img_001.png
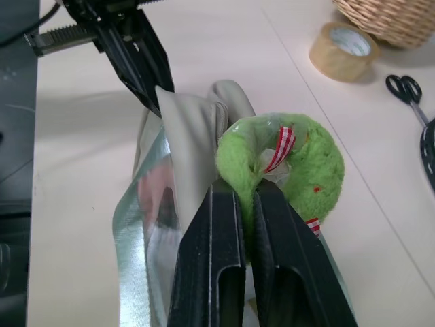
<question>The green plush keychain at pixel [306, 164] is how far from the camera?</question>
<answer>101mm.</answer>
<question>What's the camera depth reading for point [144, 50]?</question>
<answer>180mm.</answer>
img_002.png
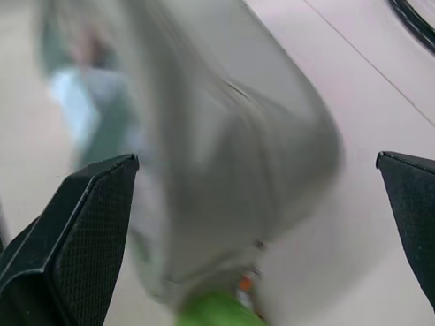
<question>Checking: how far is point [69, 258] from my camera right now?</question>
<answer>63mm.</answer>
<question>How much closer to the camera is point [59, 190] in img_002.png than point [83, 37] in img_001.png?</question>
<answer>106mm.</answer>
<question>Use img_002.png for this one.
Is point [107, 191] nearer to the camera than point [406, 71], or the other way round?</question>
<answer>Point [107, 191].</answer>
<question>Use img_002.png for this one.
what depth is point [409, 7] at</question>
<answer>435mm.</answer>
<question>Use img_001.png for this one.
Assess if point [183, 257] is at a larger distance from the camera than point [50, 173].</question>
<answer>No.</answer>
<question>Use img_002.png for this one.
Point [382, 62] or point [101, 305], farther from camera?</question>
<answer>Point [382, 62].</answer>
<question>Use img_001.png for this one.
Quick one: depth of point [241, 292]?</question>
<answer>61mm.</answer>
